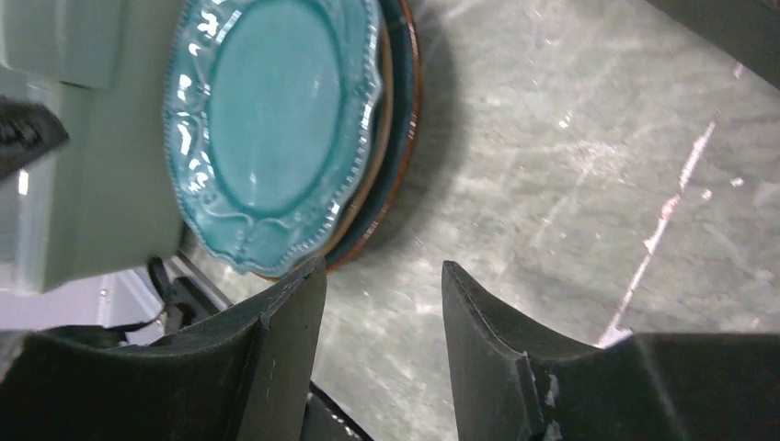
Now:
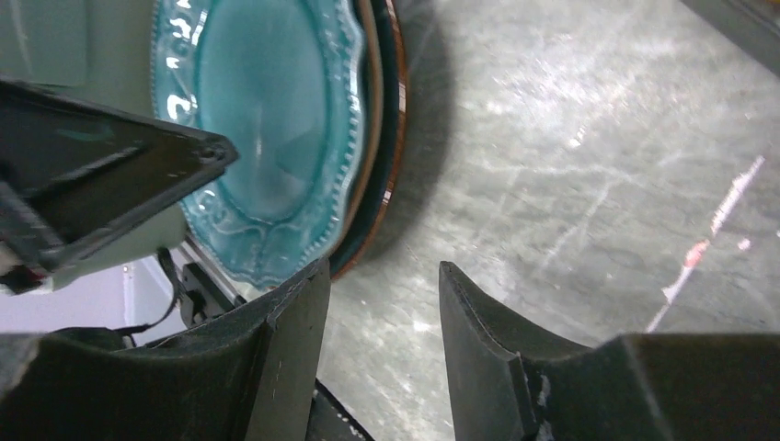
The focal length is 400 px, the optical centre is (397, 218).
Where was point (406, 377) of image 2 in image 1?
[407, 363]
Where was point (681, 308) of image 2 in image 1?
[660, 256]
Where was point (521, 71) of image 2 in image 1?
[516, 69]
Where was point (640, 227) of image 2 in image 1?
[622, 190]
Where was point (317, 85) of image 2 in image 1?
[337, 83]
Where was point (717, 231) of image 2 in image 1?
[685, 185]
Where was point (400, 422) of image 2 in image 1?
[400, 412]
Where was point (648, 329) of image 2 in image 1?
[634, 280]
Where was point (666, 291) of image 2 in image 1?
[647, 243]
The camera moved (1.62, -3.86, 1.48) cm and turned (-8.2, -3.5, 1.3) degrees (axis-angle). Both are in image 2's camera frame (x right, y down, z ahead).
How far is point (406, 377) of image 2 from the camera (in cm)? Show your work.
Same point in image 1: (407, 363)
Lens distortion: small
Corrected for the turn = (407, 363) rotated by (8.2, 3.5, -1.3) degrees = (433, 301)
Disparity in y = 301 − 377 = -76 px
Pixels from centre = 301 − 218 = 83 px
Depth = (focal length × move down − pixels from centre × move ahead) / disparity = (400 × (-3.86) − 83 × 1.48) / (-76) = (-1544 − 122.84) / (-76) = -1666.84 / (-76) = 21.9 cm
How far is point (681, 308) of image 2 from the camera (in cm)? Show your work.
Same point in image 1: (660, 256)
Lens distortion: small
Corrected for the turn = (660, 256) rotated by (8.2, 3.5, -1.3) degrees = (696, 193)
Disparity in y = 193 − 308 = -115 px
Pixels from centre = 193 − 218 = -25 px
Depth = (focal length × move down − pixels from centre × move ahead) / disparity = (400 × (-3.86) − (-25) × 1.48) / (-115) = (-1544 − (-37)) / (-115) = -1507 / (-115) = 13.1 cm
